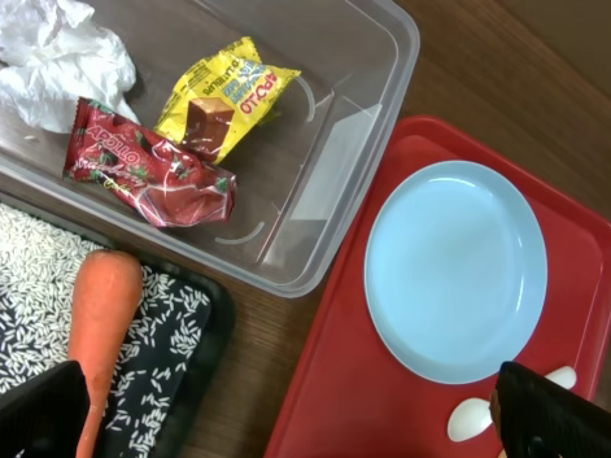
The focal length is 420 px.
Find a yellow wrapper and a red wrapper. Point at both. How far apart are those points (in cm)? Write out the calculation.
Yellow wrapper: pixel (231, 86), depth ~ 27.7 cm
Red wrapper: pixel (179, 190), depth ~ 26.1 cm
Offset in the image plane ~ 7.6 cm
Depth offset = 27.7 - 26.1 = 1.6 cm
Total distance = sqrt(offset in the image plane**2 + depth offset**2) = sqrt(7.6**2 + 1.6**2) = 7.8 cm
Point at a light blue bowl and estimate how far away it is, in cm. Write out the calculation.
Pixel: (455, 253)
Edge pixels: (455, 161), (455, 383)
Span in the image = 383 - 161 = 222 px
Actual span ~ 19.0 cm
Depth = focal length * actual span / span in the image = 420 * 19.0 / 222 = 35.9 cm
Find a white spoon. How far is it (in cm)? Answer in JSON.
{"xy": [470, 421], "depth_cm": 35.7}
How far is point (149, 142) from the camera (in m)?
0.27
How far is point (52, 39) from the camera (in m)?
0.23
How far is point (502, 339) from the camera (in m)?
0.38
